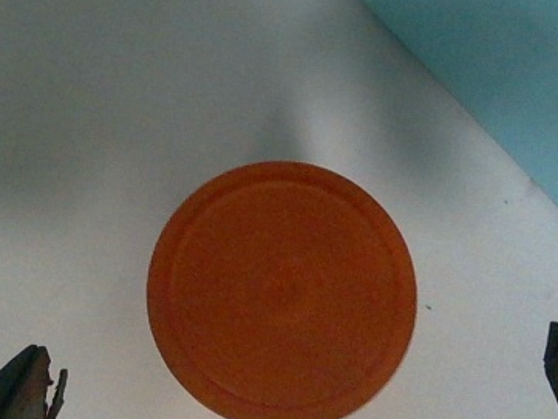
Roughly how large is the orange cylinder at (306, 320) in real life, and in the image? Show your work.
True size ≈ 4.5 cm
Edges: (186, 200), (378, 392)
Apparent size = √((378 − 186)² + (392 − 200)²) = 272 px
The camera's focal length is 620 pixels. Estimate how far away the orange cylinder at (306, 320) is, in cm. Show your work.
Distance = focal length × true size ÷ apparent size = 620 × 4.5 ÷ 272 = 10.3 cm
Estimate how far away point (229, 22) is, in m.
0.206
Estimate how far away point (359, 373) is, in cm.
9.9
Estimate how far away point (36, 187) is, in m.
0.188
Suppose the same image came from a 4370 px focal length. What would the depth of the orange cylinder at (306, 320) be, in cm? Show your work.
Distance = focal length × true size ÷ apparent size = 4370 × 4.5 ÷ 272 = 72.3 cm
